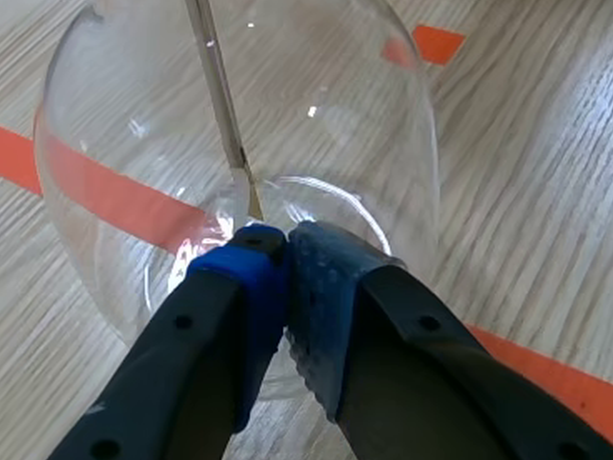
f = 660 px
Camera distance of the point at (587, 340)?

17.2cm

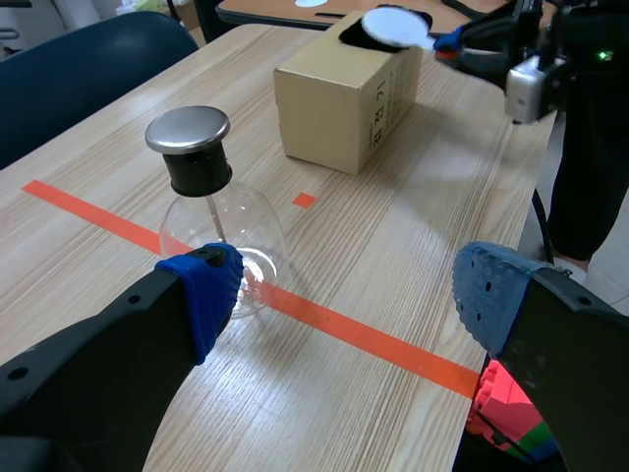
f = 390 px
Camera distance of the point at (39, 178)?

46.5cm

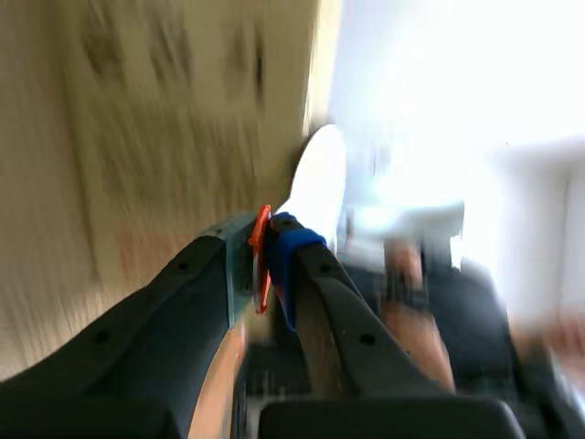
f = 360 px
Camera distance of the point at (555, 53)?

156.2cm

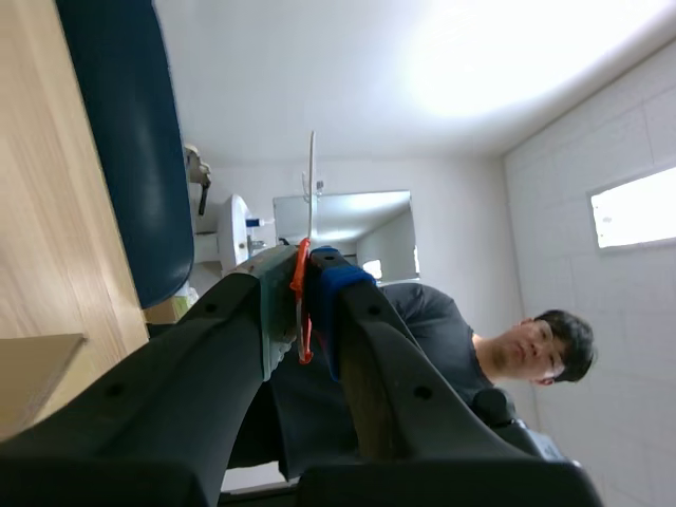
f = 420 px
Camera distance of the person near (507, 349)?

110.8cm

